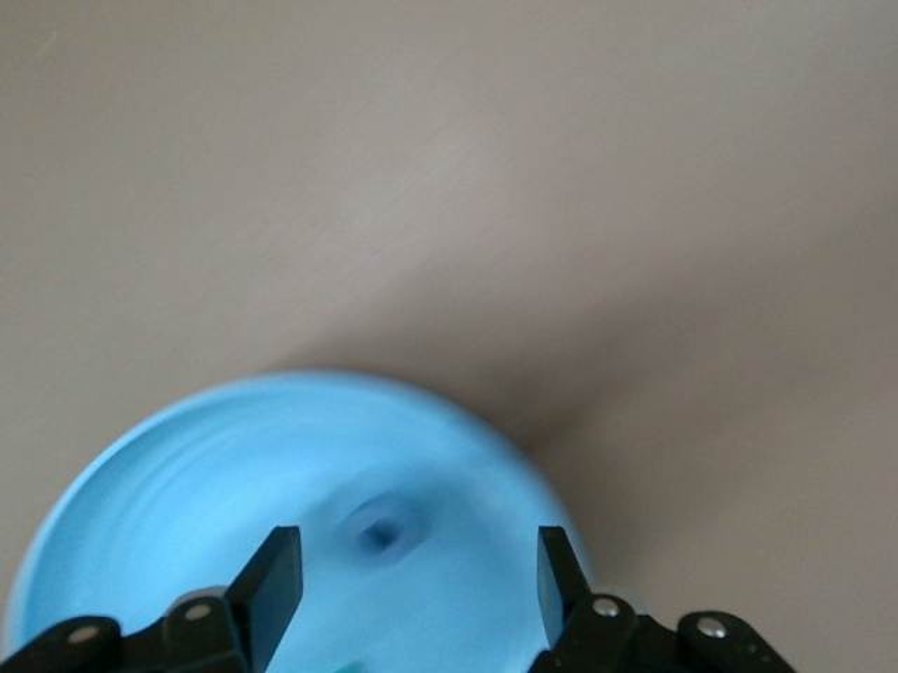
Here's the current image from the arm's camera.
The distance from the fingertips to the blue plate at column 323, row 519 is 5 cm.
